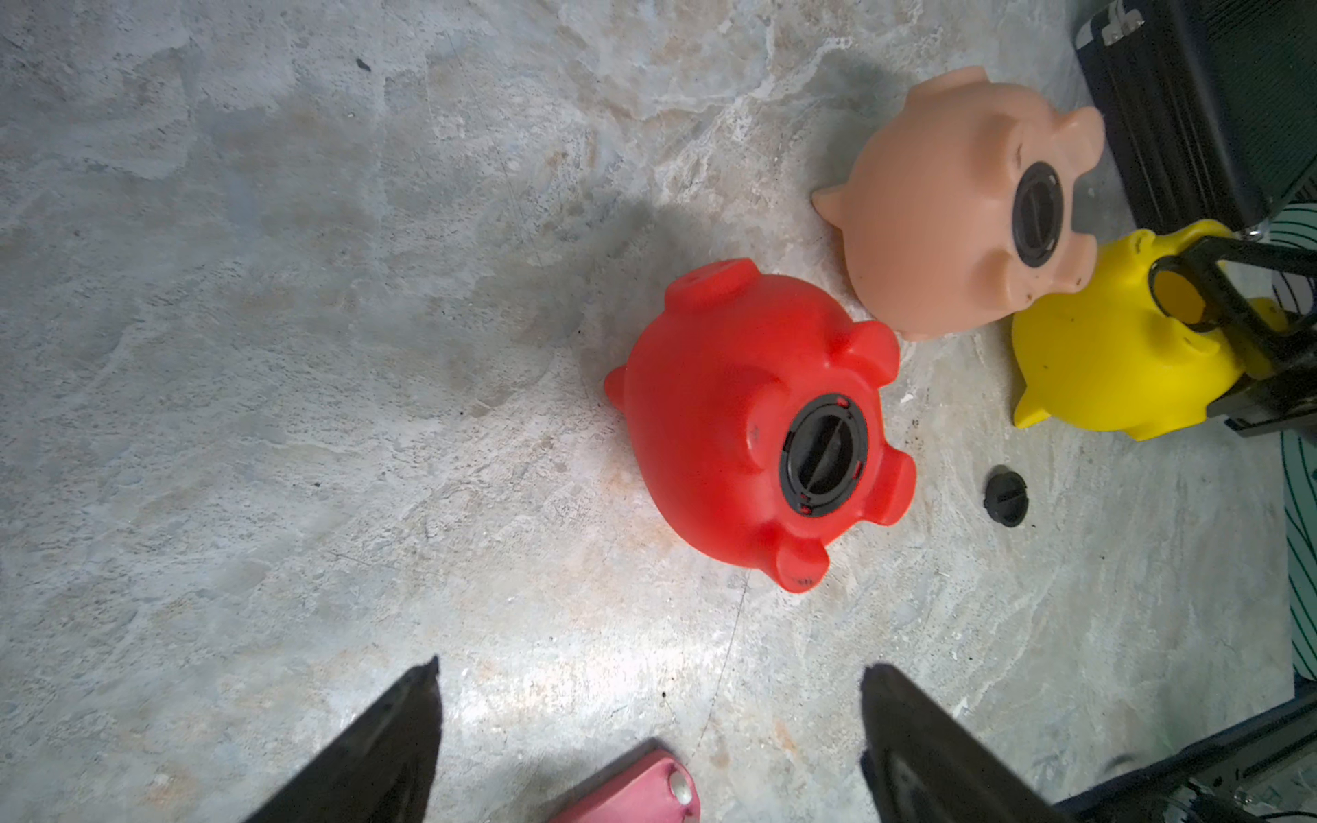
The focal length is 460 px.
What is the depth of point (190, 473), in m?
0.179
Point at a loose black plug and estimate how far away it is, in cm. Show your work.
Position in the image: (1005, 496)
Edges: (995, 521), (1018, 474)
Size in the image = √((1018 − 995)² + (521 − 474)²) = 52 px
Physical size ≈ 4.0 cm
Distance = focal length × physical size / size in the image = 460 × 4.0 / 52 = 35.4 cm
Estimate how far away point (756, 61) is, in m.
0.275
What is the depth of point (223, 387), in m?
0.183
